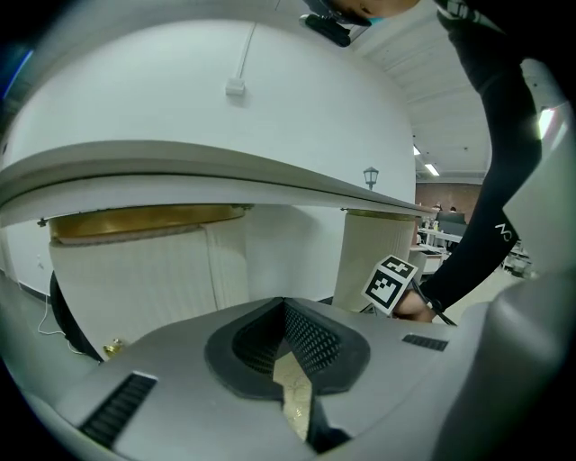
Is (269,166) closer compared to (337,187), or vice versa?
(269,166)

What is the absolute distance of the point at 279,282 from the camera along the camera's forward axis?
743mm

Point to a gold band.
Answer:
(145,218)

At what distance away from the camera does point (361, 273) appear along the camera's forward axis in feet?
1.496

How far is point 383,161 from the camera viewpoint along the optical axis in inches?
34.21

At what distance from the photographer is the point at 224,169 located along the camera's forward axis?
67mm

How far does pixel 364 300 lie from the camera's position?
45.4 cm

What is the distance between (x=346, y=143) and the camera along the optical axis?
0.717 meters

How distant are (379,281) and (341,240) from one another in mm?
687

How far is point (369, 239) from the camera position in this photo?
422mm

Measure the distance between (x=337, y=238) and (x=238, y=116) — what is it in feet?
2.819

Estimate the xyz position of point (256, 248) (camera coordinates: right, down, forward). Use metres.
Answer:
(-0.148, 0.092, 0.659)

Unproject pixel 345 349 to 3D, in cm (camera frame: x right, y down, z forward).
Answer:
(2.6, 5.3, 4.6)

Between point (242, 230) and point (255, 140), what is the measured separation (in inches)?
20.44

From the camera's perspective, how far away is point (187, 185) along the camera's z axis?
6.4 centimetres

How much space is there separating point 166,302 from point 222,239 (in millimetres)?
98

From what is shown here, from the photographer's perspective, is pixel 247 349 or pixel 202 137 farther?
pixel 202 137

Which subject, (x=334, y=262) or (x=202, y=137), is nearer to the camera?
(x=202, y=137)
